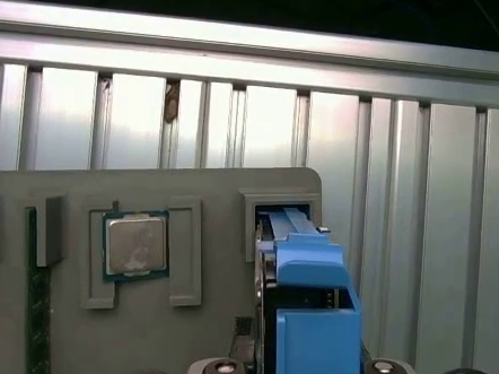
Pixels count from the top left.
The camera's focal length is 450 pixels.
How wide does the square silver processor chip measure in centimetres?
3.2 cm
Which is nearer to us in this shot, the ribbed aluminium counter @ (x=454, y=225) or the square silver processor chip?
the square silver processor chip
